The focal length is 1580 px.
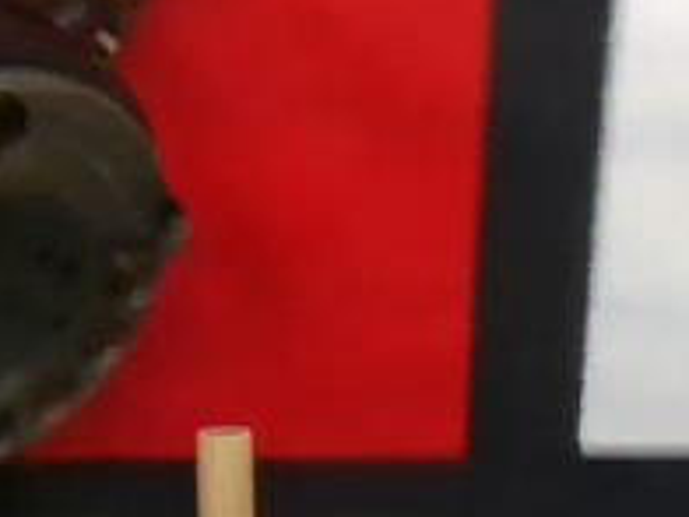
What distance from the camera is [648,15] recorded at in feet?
1.123

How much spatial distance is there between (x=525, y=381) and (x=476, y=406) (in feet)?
0.041

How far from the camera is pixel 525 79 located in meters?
0.345

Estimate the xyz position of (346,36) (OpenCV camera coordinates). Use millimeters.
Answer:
(0, -47, 341)

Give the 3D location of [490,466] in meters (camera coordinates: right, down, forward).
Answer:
(0.034, 0.048, 0.368)

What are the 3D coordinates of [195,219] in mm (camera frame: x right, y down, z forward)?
(-33, -9, 349)

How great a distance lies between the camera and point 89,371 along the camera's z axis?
294mm

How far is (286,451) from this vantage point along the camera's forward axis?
0.364 m

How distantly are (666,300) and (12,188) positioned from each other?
0.163 meters

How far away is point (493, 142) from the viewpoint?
0.348 m

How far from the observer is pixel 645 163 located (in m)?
0.351

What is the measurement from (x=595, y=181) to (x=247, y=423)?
95 mm

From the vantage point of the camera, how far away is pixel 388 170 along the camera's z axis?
349 millimetres

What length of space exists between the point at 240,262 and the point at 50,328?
0.077m

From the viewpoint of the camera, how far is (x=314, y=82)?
343 mm

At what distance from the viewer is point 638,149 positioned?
350 mm
